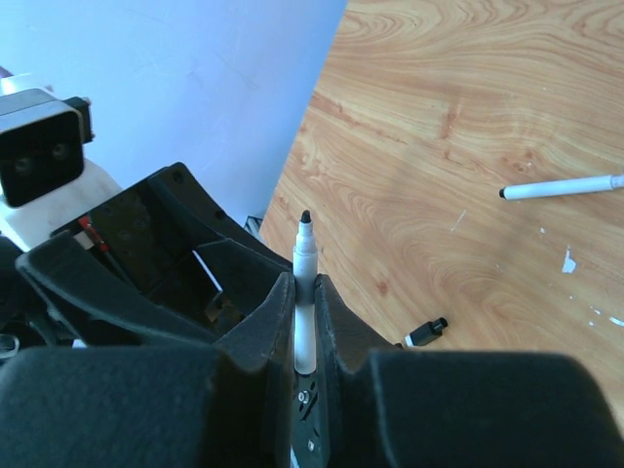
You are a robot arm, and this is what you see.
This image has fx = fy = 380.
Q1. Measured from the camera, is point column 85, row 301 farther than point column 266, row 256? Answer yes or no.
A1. no

